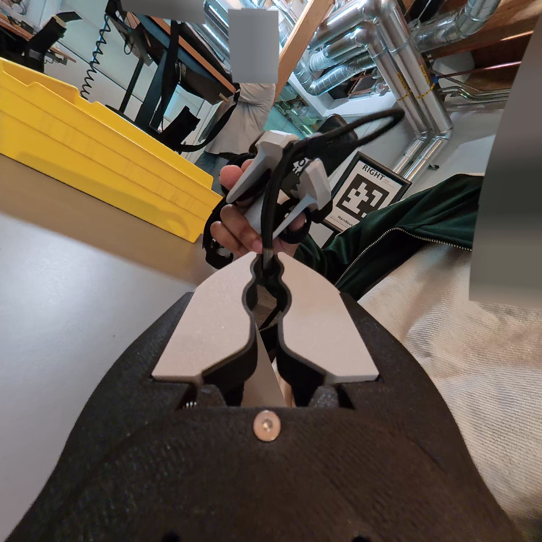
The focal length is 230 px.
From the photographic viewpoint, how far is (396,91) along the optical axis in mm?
2424

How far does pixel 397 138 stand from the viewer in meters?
2.931

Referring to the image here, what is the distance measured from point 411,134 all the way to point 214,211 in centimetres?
372.6

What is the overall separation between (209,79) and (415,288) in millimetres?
1757

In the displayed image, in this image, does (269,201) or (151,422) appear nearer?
(151,422)

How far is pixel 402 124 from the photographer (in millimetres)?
2885

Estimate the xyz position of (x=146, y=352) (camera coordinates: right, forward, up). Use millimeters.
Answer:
(-39, 70, -25)

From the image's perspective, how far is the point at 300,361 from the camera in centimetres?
6.8

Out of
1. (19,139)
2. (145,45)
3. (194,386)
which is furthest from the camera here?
(145,45)

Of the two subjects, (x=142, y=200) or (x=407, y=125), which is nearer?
(x=142, y=200)

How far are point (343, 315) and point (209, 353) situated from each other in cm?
4.8

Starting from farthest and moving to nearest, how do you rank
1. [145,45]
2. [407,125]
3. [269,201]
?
[407,125] > [145,45] > [269,201]

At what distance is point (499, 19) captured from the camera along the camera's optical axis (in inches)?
78.11

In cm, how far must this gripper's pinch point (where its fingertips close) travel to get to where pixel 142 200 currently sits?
30.4

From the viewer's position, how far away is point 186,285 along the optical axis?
0.965ft

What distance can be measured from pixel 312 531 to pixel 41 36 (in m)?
4.143

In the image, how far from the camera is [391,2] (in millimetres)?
1781

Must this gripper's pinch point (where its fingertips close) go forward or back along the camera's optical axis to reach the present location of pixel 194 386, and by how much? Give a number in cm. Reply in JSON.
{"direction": "back", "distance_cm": 8.2}

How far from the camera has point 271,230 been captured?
12.9cm

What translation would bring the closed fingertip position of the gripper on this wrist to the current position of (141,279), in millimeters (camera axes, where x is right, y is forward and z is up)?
(-142, 107, -19)

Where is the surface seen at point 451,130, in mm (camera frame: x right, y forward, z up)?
(2014, 2537, 1564)

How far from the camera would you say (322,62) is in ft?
10.152

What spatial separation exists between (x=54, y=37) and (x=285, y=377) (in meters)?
4.199

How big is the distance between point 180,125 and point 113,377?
2139mm

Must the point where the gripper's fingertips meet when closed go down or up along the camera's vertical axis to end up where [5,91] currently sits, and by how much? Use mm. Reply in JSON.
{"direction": "up", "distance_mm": 191}

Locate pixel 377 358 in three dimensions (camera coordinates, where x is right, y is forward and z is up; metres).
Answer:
(0.032, 0.068, -0.026)

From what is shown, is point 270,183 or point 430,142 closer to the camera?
point 270,183
